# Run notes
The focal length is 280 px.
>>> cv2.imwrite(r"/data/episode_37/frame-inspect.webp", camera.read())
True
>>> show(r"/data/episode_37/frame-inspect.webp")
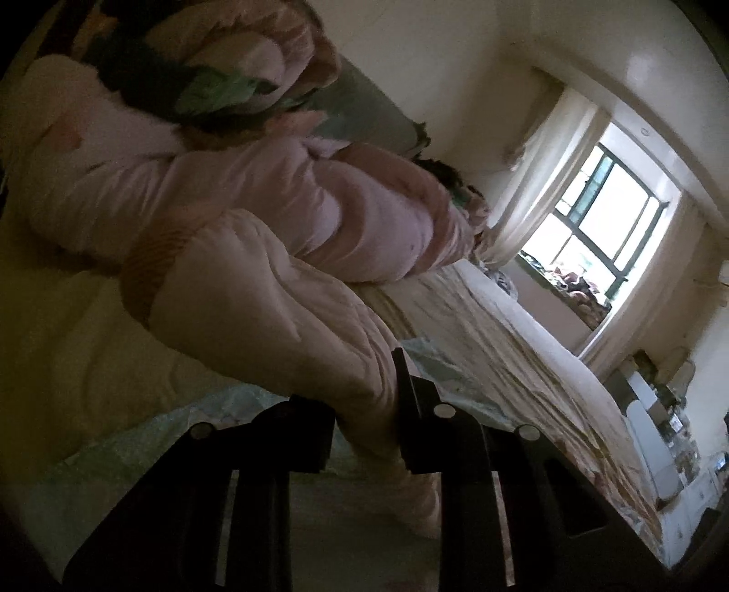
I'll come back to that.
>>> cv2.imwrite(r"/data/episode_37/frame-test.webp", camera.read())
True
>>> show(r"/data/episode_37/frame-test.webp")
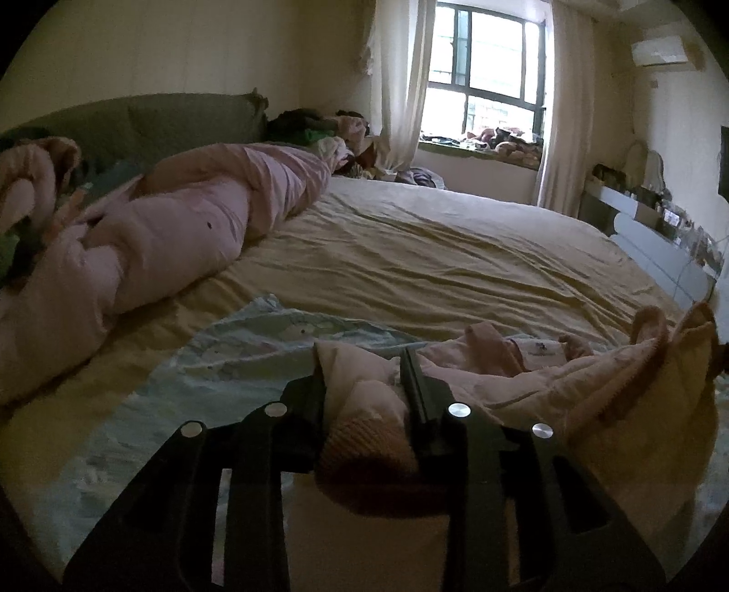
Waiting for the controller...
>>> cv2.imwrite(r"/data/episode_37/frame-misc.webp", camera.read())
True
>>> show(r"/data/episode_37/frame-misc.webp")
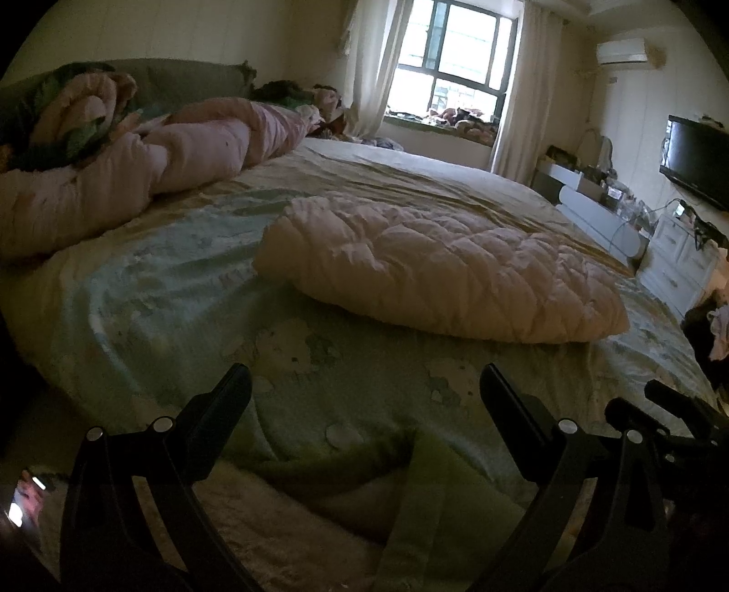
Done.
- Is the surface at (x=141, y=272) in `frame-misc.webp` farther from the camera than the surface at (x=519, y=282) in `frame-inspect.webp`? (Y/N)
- N
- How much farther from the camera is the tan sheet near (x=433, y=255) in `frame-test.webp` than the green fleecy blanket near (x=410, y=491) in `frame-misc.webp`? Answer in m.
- 0.539 m
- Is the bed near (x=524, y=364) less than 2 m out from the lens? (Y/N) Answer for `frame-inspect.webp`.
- Y
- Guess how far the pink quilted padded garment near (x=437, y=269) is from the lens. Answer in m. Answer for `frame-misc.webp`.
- 0.295 m
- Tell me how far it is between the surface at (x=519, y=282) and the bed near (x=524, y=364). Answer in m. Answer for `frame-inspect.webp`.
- 1.998 m
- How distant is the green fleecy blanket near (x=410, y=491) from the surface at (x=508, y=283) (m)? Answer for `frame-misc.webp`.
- 0.249 m
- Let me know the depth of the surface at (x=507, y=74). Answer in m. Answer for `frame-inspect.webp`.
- 2.052 m
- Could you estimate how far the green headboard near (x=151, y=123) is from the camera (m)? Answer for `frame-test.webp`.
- 0.781 m
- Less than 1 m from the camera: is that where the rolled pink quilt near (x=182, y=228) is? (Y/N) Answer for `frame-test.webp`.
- Y
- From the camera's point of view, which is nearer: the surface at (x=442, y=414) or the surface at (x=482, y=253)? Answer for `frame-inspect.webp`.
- the surface at (x=442, y=414)
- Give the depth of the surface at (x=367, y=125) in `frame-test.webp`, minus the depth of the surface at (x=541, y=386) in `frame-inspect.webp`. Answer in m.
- 1.298 m
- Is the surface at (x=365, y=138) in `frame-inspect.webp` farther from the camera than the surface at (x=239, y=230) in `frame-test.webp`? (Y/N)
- Y
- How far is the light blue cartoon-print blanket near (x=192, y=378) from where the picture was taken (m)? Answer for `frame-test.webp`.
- 0.339 m
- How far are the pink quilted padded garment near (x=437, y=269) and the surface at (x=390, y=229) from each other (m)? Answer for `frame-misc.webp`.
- 0.085 m
